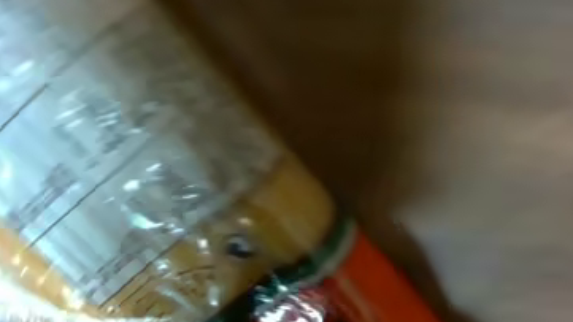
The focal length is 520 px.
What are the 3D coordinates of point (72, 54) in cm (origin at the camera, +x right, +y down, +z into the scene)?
(-3.4, -1.7, 8.2)

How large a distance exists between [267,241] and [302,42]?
0.038 m

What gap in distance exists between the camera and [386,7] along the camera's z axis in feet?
0.305

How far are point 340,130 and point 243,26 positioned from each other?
2.8 cm

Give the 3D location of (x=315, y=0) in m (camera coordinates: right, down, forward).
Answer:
(0.005, -0.029, 0.094)

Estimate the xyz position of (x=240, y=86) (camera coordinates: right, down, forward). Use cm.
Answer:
(-0.9, -1.5, 10.2)

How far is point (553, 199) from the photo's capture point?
0.102 m

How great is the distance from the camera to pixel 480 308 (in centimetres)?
11.3

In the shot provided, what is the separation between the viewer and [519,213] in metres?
0.104

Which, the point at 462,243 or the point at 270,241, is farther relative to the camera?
the point at 462,243

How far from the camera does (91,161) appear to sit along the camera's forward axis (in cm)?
8.4

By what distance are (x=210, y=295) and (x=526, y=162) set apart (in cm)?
6.5

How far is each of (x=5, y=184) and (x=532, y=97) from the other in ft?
0.314

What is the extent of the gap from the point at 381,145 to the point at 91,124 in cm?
5.4

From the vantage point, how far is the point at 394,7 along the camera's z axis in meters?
0.093

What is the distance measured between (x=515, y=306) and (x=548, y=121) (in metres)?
0.043

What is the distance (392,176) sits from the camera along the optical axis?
105 mm

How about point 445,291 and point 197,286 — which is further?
point 445,291

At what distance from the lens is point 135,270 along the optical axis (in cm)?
8.8

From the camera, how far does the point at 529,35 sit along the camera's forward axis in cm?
9.2
